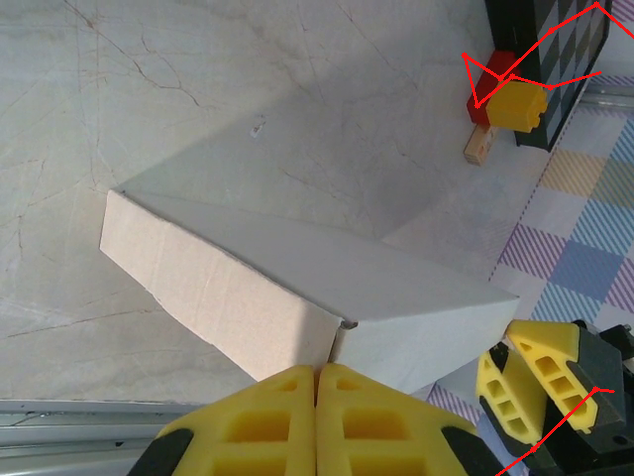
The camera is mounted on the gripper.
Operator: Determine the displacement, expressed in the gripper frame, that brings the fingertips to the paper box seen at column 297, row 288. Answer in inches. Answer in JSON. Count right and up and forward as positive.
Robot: {"right_in": -0.2, "up_in": 0.6, "forward_in": 0.8}
